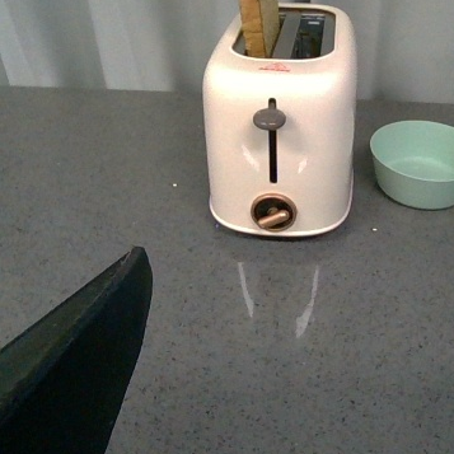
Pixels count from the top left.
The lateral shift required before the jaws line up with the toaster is 25 mm to the left.
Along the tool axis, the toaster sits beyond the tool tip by 269 mm.
